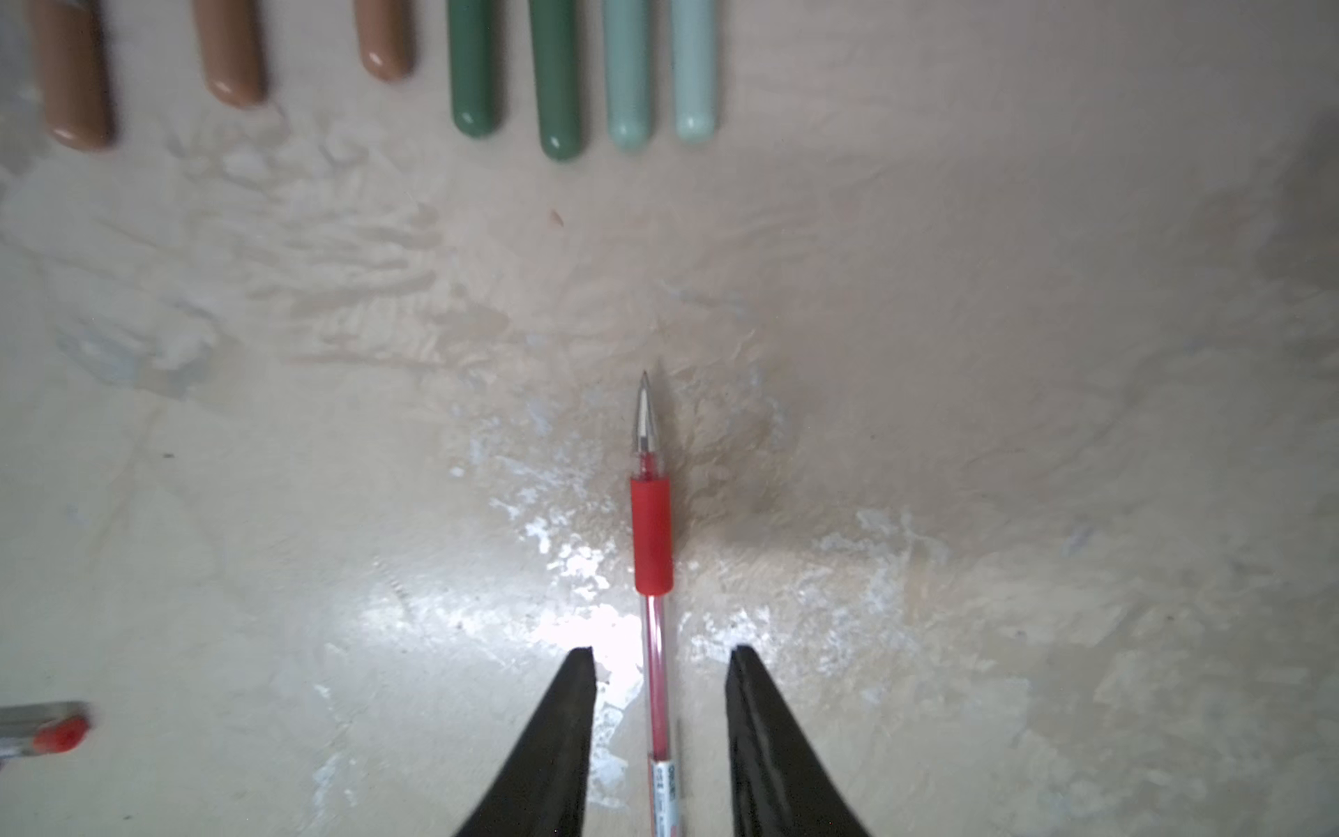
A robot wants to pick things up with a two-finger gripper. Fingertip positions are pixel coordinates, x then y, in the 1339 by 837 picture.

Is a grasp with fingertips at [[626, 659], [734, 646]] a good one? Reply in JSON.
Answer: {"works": false, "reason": "misses"}

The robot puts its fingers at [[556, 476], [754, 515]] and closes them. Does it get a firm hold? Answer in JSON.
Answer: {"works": true}

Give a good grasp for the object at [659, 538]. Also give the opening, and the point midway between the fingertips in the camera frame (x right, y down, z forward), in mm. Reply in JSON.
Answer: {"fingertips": [[592, 502], [711, 492]], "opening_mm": 32, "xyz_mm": [-3, 22, 128]}

